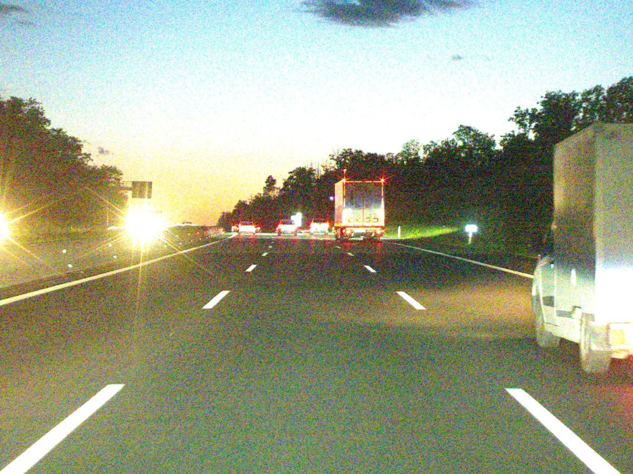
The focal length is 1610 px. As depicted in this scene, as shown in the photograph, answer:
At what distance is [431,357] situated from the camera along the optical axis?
17.1 meters

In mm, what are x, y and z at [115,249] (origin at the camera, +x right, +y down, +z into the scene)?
(-6406, 401, 51434)

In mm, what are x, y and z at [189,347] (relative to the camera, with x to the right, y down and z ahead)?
(-1424, 1233, 18155)

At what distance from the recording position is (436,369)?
15682 mm

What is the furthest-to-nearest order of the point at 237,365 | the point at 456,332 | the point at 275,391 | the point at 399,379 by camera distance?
the point at 456,332, the point at 237,365, the point at 399,379, the point at 275,391

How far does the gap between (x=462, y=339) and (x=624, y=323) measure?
19.0 ft

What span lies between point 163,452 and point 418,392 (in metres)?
4.23

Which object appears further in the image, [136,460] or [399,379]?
[399,379]

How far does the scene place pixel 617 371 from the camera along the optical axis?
1440cm

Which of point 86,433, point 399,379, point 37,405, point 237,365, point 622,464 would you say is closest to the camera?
point 622,464

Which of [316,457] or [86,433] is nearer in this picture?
[316,457]

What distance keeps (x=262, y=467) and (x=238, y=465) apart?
15 cm

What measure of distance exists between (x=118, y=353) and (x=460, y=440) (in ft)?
23.6

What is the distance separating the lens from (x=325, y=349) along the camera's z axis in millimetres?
18203

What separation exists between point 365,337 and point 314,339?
0.81 m

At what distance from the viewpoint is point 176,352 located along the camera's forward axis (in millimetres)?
17420

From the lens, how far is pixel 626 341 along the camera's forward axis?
14.0 meters

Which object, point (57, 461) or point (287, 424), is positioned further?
point (287, 424)

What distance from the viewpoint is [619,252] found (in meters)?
14.0

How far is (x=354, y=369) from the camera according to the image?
51.1 feet

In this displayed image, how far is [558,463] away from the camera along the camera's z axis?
983cm

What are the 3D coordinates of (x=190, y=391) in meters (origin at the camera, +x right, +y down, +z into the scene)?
(-1.08, 1.31, 13.79)

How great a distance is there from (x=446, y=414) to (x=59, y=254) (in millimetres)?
29542
